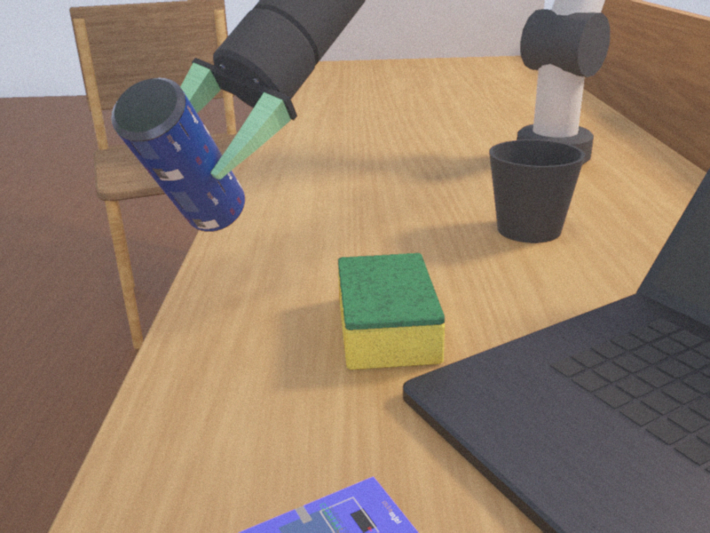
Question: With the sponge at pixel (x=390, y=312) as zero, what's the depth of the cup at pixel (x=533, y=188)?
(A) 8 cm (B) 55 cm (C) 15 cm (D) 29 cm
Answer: (C)

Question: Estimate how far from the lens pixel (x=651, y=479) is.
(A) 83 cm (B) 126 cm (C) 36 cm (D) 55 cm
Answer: (C)

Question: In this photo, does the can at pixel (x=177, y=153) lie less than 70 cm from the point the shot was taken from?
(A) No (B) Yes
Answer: (B)

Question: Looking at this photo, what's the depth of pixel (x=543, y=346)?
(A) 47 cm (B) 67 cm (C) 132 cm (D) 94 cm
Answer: (A)

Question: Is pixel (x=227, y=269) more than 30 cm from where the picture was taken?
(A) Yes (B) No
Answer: (A)

